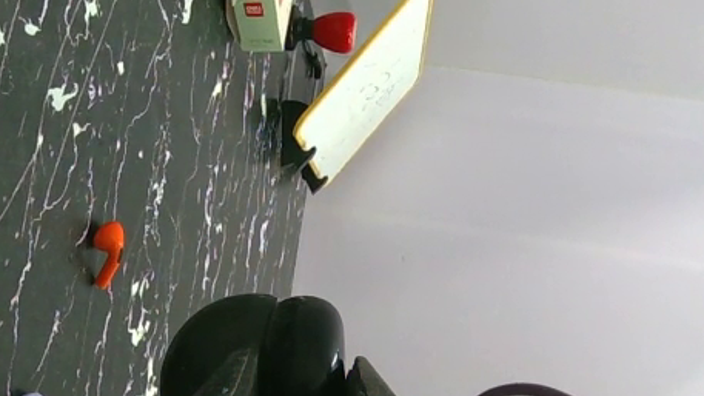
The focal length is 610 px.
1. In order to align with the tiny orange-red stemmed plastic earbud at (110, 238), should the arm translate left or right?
Should be left.
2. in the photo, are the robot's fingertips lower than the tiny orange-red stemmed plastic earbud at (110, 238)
Yes.
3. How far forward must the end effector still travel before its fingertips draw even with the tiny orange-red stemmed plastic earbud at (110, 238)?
4.6 in forward.
